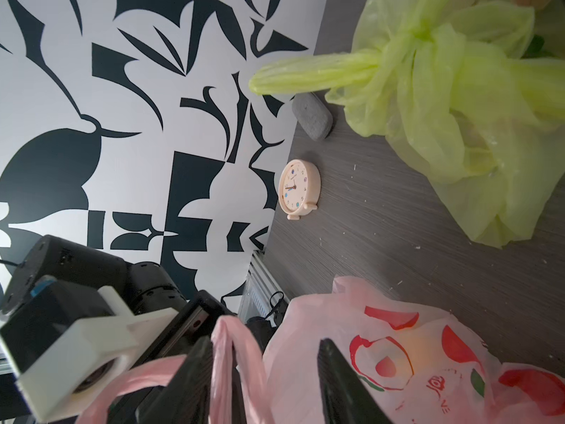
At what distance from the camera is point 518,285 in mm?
261

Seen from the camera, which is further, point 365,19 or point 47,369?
point 365,19

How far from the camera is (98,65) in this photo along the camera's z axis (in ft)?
1.532

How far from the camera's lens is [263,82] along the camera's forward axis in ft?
0.805

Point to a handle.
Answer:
(230, 352)

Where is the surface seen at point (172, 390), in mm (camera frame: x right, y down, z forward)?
(-31, 47, 65)

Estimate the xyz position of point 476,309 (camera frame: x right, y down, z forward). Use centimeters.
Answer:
(22.7, 10.7, 28.9)

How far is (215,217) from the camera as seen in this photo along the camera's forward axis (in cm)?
69.5

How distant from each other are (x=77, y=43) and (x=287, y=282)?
656mm

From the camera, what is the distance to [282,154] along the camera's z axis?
0.736m

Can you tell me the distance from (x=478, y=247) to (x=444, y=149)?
17.1cm

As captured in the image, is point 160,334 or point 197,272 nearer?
point 160,334

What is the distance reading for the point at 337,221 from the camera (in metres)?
0.494

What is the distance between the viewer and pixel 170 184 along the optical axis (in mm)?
606

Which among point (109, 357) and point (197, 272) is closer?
point (109, 357)

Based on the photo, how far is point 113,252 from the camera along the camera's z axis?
0.588 m

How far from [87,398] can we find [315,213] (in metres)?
0.484

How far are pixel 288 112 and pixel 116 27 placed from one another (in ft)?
1.404
